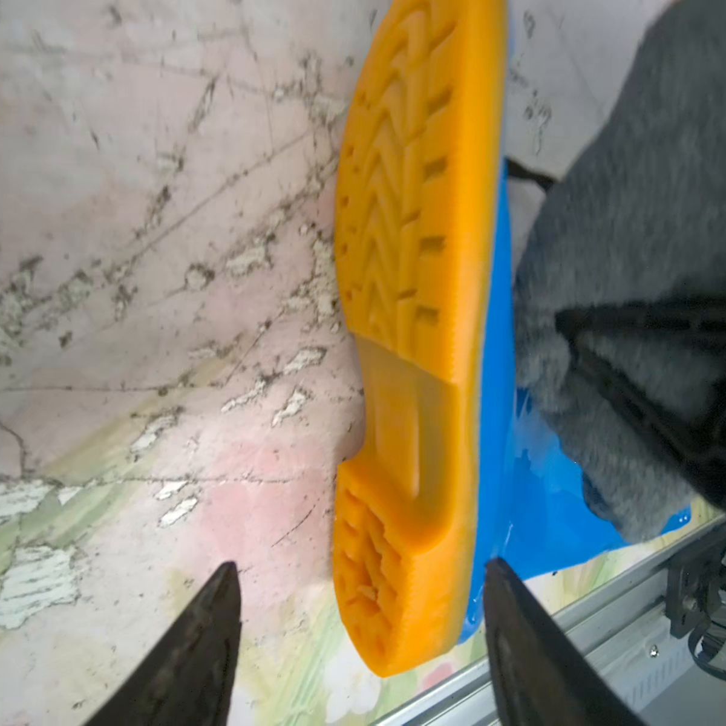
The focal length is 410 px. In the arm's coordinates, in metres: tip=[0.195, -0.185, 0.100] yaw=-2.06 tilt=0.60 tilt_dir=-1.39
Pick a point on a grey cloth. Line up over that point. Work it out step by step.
Grey cloth: at (659, 218)
Spot straight below the gripper: (265, 462)
Gap right in the picture ≈ 0.097 m
Gap up in the picture ≈ 0.084 m
Picture right, in the arm's axes = (cos(yaw), sin(yaw)) = (cos(-2.06), sin(-2.06)) = (-0.470, -0.883)
Picture up, in the arm's axes = (-sin(yaw), cos(yaw)) = (0.883, -0.470)
Move = gap right × picture right + gap up × picture up = 0.097 × (-0.470, -0.883) + 0.084 × (0.883, -0.470) = (0.029, -0.125) m
Goal = tip + move = (0.195, -0.185) + (0.029, -0.125) = (0.224, -0.310) m
Length of the move = √(0.029² + (-0.125)²) = 0.128 m
Lined up before the move (within 0.02 m)? 0.128 ≥ 0.02, so no
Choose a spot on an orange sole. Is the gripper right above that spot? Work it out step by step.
Orange sole: at (421, 142)
Spot straight below the gripper: (265, 462)
Gap right in the picture ≈ 0.028 m
Gap up in the picture ≈ 0.102 m
Picture right, in the arm's axes = (cos(yaw), sin(yaw)) = (cos(-2.06), sin(-2.06)) = (-0.470, -0.883)
Picture up, in the arm's axes = (-sin(yaw), cos(yaw)) = (0.883, -0.470)
Move = gap right × picture right + gap up × picture up = 0.028 × (-0.470, -0.883) + 0.102 × (0.883, -0.470) = (0.077, -0.073) m
Goal = tip + move = (0.195, -0.185) + (0.077, -0.073) = (0.272, -0.258) m
Length of the move = √(0.077² + (-0.073)²) = 0.106 m
Lined up (within 0.02 m)? 0.106 ≥ 0.02, so no
